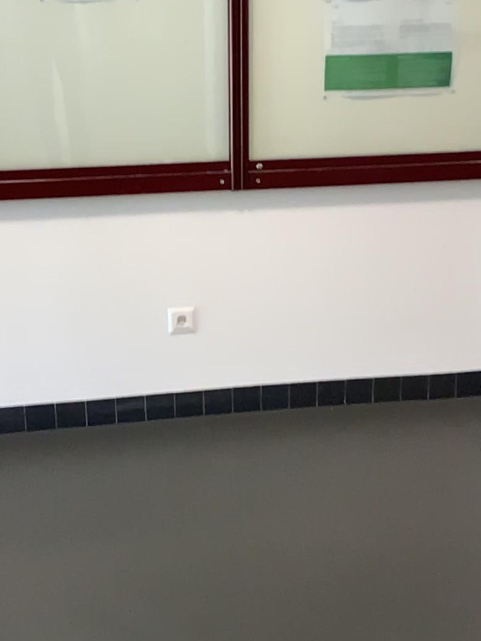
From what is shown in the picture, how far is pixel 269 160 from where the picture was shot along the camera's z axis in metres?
3.05

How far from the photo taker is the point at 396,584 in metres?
2.52

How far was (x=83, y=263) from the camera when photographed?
3.11 meters

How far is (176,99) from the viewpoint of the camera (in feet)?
9.67

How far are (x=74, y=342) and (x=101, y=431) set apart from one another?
1.02 ft

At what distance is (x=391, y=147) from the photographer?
3101 millimetres

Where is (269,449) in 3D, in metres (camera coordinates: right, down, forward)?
(0.09, 0.41, 3.18)

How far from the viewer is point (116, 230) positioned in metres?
3.09

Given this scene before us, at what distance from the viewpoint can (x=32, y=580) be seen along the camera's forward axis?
101 inches

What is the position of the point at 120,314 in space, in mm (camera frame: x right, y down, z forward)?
(-386, -20, 3193)

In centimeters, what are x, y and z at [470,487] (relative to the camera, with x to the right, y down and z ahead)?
(67, 48, 295)

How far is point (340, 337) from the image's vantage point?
3343 millimetres

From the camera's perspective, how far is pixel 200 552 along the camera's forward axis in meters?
2.65
